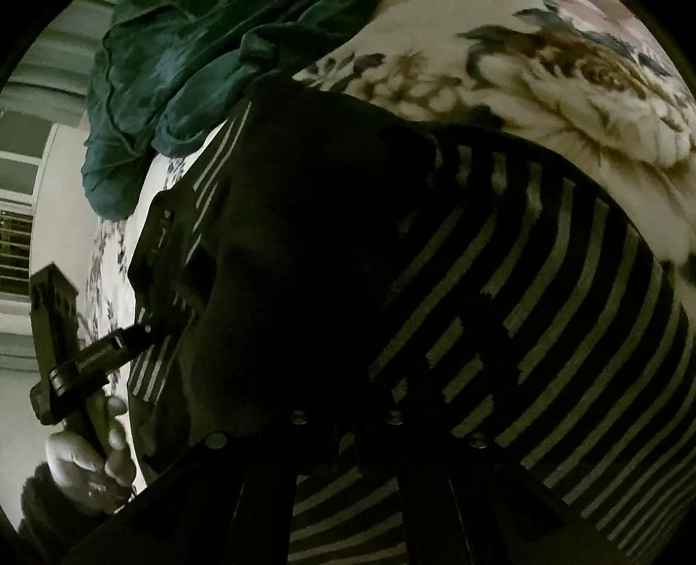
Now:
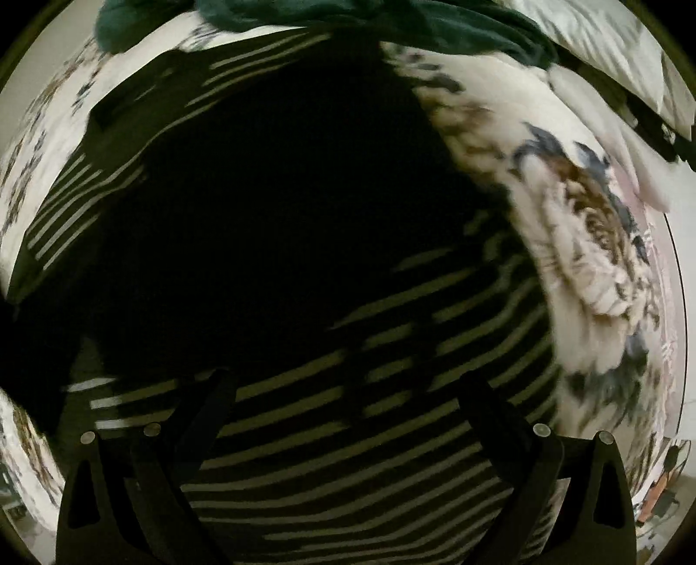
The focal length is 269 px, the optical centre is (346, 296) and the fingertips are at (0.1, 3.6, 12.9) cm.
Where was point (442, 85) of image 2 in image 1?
[365, 67]
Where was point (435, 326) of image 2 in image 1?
[493, 302]
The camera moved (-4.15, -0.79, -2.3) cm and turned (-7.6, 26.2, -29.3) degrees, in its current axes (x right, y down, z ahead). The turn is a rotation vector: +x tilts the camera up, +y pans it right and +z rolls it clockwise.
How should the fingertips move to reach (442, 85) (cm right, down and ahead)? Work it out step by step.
Match in image 1: (365, 67)
Lens distortion: too large to triangulate
Depth by eye ~ 16.9 cm
Right of the camera ~ 8.4 cm
Down from the camera ~ -18.4 cm
From the fingertips = (right, down, depth) - fingertips = (8.4, -18.4, 16.9) - (0.1, 3.6, 12.9) = (8.3, -22.0, 4.0) cm
Between the fingers? no
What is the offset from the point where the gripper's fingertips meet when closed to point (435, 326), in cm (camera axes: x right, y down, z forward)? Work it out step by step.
Match in image 1: (493, 302)
Lens distortion: large, but it mostly cancels out here
With the camera's turn undone = (493, 302) rotated by (7.6, -26.2, 29.3) degrees = (352, 302)
Shift in x = 352 - 435 = -83 px
Pixels from centre = 352 - 346 = 6 px
Depth = (focal length * move right - pixels from centre * move ahead) / shift = (269 * (-4.15) - 6 * (-2.3)) / (-83) = (-1116.35 - (-13.8)) / (-83) = -1102.55 / (-83) = 13.3 cm
Right of the camera ~ 4.6 cm
Down from the camera ~ 1.6 cm
From the fingertips = (right, down, depth) - fingertips = (4.6, 1.6, 13.3) - (0.1, 3.6, 12.9) = (4.5, -2.0, 0.4) cm
Between the fingers? no
